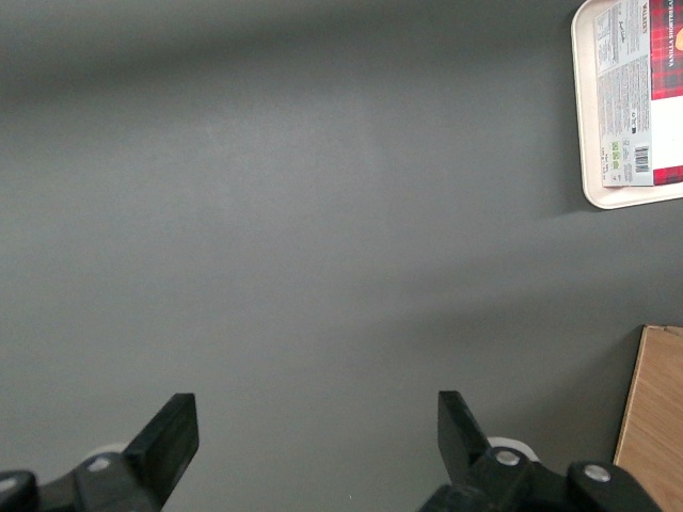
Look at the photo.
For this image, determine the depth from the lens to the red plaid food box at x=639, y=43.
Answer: 42.2 cm
